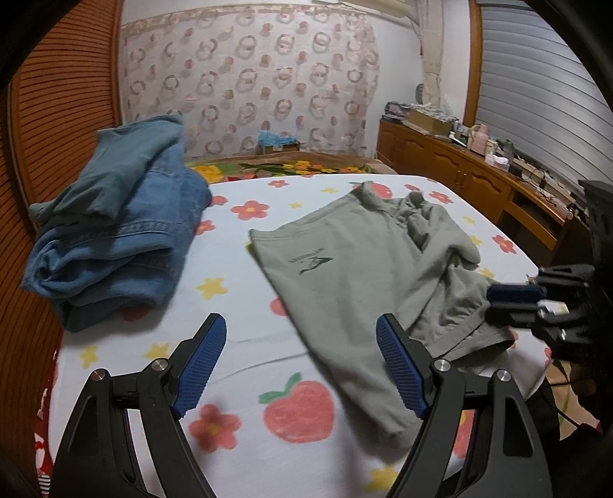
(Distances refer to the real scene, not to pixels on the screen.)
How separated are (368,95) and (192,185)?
2.079 m

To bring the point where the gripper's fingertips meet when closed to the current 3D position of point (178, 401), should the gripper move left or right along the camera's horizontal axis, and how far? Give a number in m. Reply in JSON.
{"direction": "left", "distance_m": 0.039}

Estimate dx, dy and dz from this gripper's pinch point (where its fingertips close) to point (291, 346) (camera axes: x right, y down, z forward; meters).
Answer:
(-0.006, 0.031, 0.036)

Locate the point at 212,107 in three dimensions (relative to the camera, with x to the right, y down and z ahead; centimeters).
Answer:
(-69.6, -119.3, 152.0)

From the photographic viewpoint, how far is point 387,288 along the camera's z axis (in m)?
0.206

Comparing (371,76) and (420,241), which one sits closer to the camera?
(420,241)

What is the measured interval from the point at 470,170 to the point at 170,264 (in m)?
1.573

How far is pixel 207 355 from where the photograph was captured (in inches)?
3.48

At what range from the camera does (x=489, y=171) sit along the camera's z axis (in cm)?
97.5

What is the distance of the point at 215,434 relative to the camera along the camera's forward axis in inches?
4.32

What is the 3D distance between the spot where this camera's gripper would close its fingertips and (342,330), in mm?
57

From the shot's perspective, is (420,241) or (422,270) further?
(420,241)

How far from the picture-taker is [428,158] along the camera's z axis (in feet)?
4.707

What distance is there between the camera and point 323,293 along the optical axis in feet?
0.662

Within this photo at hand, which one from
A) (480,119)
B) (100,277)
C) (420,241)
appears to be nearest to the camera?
(100,277)

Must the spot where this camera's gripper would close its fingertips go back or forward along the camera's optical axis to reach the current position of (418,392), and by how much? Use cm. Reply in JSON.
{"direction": "back", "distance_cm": 6.9}

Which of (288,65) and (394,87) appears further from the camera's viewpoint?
(394,87)

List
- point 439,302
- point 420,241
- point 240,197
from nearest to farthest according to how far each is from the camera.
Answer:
point 439,302 < point 420,241 < point 240,197

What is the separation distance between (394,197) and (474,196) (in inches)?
47.11

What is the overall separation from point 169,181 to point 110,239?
0.083 meters

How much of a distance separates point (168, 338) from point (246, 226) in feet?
0.540

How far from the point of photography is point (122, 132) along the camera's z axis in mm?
218

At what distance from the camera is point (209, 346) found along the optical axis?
91 mm

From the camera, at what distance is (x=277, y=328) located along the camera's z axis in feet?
0.583

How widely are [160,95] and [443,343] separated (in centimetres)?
216.7

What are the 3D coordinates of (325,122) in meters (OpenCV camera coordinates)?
(0.219, -1.157, 1.792)

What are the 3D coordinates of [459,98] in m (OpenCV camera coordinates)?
(1.331, -1.320, 1.298)
